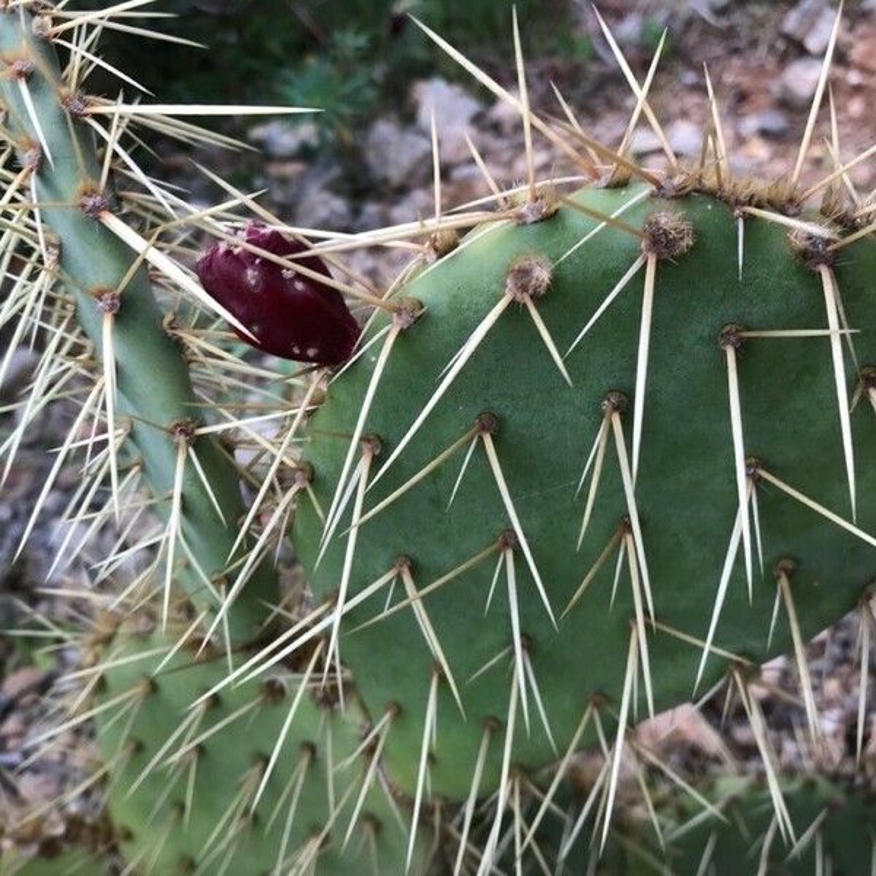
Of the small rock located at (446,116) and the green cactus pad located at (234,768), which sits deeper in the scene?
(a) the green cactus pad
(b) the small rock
b
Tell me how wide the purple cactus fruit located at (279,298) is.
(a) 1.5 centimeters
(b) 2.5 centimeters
b
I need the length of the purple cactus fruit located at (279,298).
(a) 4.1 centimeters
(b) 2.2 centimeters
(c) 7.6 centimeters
a
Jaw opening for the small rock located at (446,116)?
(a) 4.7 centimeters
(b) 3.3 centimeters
a
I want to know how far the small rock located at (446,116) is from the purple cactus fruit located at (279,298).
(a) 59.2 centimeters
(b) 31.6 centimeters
a
